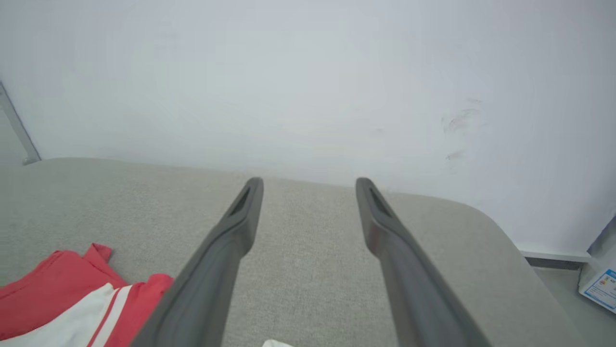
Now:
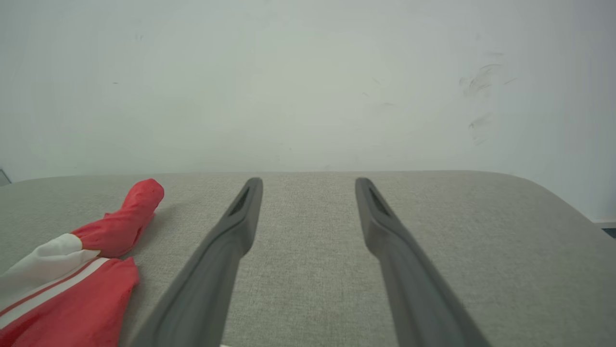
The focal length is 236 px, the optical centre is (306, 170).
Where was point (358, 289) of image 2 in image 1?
[322, 277]
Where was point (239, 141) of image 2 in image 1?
[247, 145]
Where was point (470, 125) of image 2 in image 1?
[447, 157]
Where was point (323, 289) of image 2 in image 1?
[298, 274]
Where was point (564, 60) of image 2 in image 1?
[534, 113]
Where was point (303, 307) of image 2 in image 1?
[283, 284]
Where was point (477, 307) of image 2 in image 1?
hidden
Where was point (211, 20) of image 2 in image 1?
[235, 41]
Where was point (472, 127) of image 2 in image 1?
[448, 159]
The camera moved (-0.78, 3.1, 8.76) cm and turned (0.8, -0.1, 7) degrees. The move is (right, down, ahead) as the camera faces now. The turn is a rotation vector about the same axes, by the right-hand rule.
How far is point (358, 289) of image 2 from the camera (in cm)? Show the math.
Match in image 1: (322, 277)
Lens distortion: small
With the camera's turn undone = (322, 277) rotated by (-0.8, 0.1, -7) degrees = (336, 278)
Disparity in x = 336 - 358 = -22 px
Pixels from centre = 336 - 306 = 30 px
Depth = (focal length * move right - pixels from centre * move ahead) / disparity = (236 * (-0.78) - 30 * 8.76) / (-22) = (-184.08 - 262.8) / (-22) = -446.88 / (-22) = 20.3 cm
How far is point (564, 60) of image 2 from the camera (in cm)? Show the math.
Match in image 1: (534, 113)
Lens distortion: too large to triangulate
Depth by eye ≈ 45.2 cm
